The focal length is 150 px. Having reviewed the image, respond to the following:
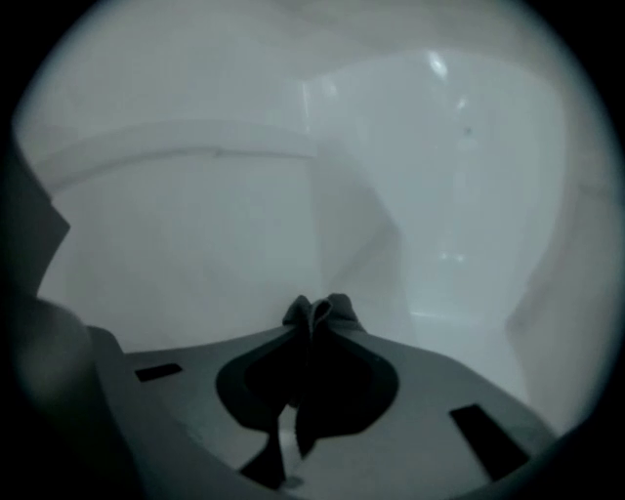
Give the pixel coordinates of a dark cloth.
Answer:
(337, 309)

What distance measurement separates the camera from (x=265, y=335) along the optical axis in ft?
0.258

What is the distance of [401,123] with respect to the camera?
6.2 centimetres
